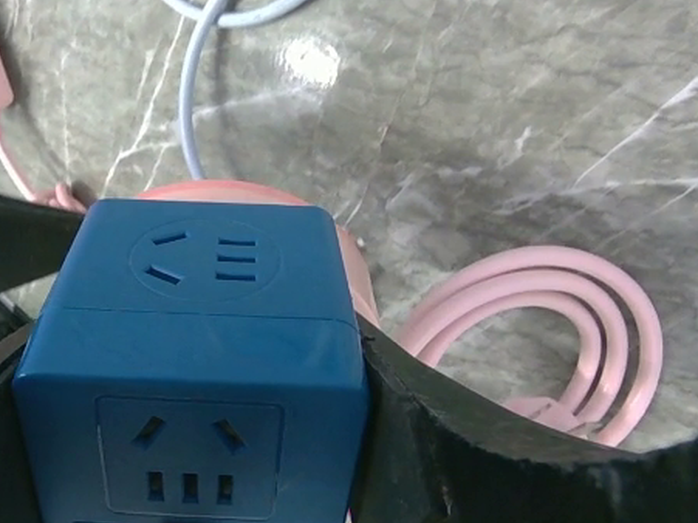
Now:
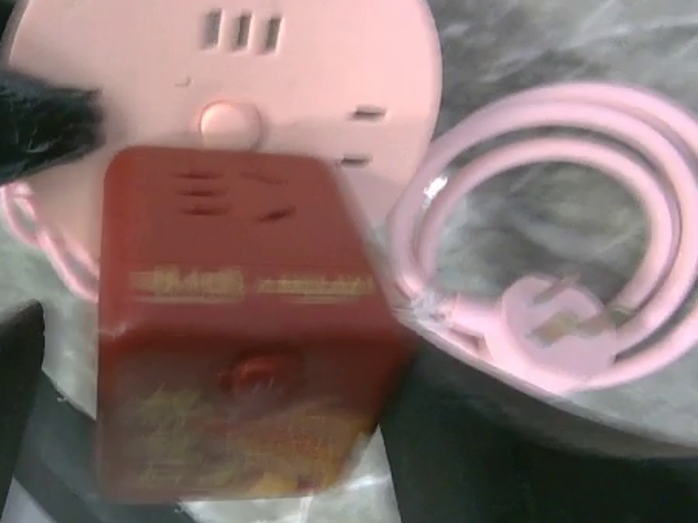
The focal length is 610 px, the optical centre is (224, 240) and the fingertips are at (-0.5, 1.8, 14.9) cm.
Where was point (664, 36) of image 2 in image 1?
[649, 191]
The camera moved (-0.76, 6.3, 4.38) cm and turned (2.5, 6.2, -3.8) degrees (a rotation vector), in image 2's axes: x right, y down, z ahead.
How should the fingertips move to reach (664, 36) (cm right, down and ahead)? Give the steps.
Same point in image 1: (649, 191)
Lens distortion: small
With the camera's turn undone = (649, 191) rotated by (-2.5, -6.2, 3.8) degrees = (558, 244)
Parallax in y = 244 − 36 = 208 px
Pixels from centre = 244 − 240 = 4 px
Depth = (focal length × move down − pixels from centre × move ahead) ÷ parallax = (610 × 6.3 − 4 × 4.38) ÷ 208 = (3843 − 17.52) ÷ 208 = 3825.48 ÷ 208 = 18.4 cm
Right of the camera ≈ 13.5 cm
Down from the camera ≈ -6.2 cm
From the fingertips = (right, down, depth) − fingertips = (13.5, -6.2, 18.4) − (-0.5, 1.8, 14.9) = (14.0, -8.0, 3.5) cm
Between the fingers? no
